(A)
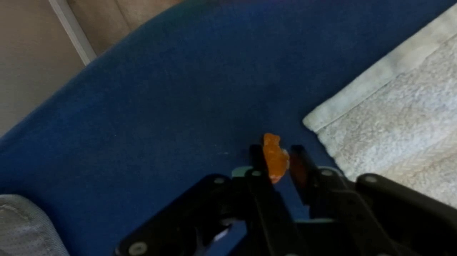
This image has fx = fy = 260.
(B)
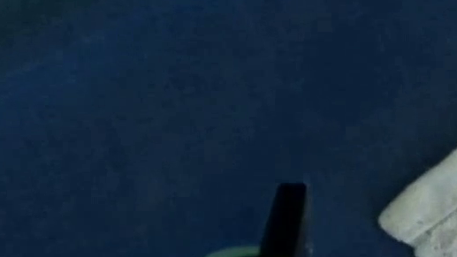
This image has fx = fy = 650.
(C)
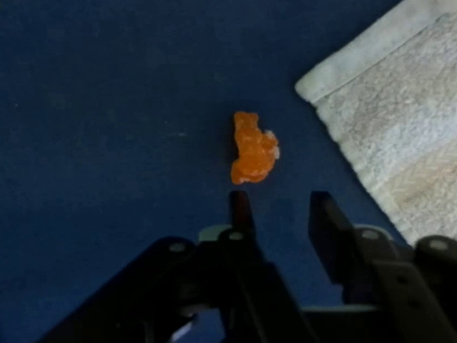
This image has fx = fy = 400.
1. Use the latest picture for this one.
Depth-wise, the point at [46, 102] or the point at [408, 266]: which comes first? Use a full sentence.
Of the point at [408, 266] and the point at [46, 102], the one nearer the lens is the point at [408, 266].
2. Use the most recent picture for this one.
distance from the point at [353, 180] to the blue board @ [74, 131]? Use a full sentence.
The segment joining the point at [353, 180] and the blue board @ [74, 131] has a length of 137 millimeters.
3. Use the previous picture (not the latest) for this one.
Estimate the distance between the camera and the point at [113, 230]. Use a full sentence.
The range from the camera to the point at [113, 230] is 194 millimeters.
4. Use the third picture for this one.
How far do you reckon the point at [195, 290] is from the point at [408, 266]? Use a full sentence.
A string stretched from the point at [195, 290] to the point at [408, 266] would measure 58 millimeters.
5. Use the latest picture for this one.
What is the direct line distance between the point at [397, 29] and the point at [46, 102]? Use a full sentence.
The point at [397, 29] and the point at [46, 102] are 163 millimeters apart.
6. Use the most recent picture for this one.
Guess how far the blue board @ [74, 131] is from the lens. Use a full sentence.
The image puts the blue board @ [74, 131] at a depth of 193 millimeters.
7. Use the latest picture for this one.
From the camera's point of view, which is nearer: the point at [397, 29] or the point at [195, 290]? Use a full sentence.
Between the point at [195, 290] and the point at [397, 29], the nearer to the camera turns out to be the point at [195, 290].
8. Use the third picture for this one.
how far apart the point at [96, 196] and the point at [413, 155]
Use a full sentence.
The point at [96, 196] and the point at [413, 155] are 153 millimeters apart.
